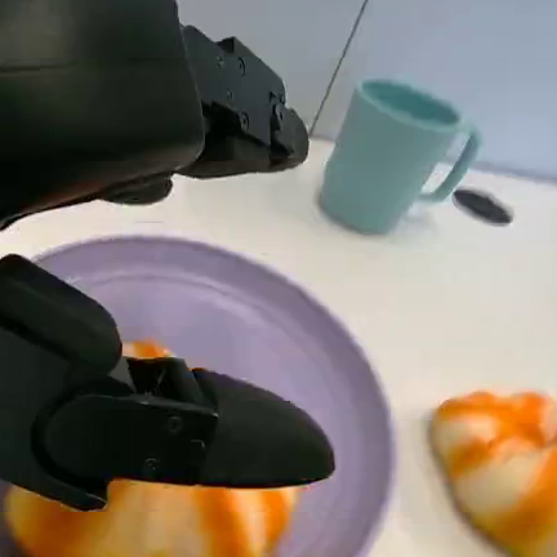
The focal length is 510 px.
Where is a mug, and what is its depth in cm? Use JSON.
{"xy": [399, 130], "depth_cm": 32.1}
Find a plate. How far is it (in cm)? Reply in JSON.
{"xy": [237, 320], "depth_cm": 26.8}
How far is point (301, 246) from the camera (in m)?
0.345
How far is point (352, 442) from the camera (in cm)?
22.2
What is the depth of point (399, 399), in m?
0.265
